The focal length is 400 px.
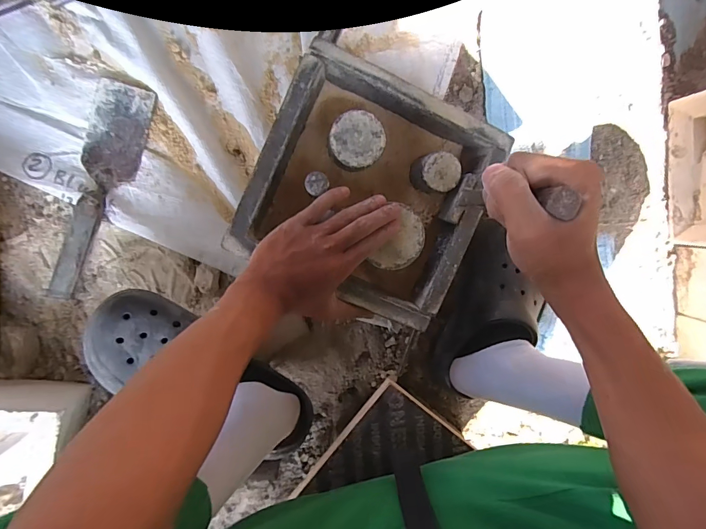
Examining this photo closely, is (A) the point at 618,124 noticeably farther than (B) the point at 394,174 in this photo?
Yes

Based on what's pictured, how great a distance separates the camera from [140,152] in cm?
51.6

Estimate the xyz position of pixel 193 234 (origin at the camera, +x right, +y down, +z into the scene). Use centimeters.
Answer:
(-19.7, -3.8, 52.4)

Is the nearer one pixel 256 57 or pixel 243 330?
pixel 243 330

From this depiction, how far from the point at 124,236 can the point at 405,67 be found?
0.41 metres

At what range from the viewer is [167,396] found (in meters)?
0.25

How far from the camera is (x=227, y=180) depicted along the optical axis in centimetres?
53.1

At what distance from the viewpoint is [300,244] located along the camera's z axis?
40.0 centimetres

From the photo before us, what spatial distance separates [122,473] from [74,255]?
14.63 inches

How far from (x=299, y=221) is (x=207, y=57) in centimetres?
26.8

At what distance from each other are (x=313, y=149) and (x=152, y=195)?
0.21m

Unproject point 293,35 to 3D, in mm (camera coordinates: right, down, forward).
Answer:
(-73, -290, 519)

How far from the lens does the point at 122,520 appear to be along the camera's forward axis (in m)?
0.19

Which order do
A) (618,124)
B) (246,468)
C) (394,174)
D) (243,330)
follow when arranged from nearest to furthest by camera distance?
1. (243,330)
2. (246,468)
3. (394,174)
4. (618,124)

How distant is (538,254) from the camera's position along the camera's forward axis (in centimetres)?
24.1

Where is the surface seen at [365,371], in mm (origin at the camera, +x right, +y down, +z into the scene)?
(20, 153, 574)

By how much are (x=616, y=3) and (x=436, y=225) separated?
0.38 metres

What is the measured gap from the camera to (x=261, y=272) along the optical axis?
0.40m

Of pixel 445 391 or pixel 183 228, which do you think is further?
pixel 445 391

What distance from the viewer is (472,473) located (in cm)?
35.6

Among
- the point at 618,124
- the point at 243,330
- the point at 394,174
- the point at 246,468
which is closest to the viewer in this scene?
the point at 243,330

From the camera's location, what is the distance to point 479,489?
0.34m

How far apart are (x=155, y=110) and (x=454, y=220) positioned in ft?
1.26
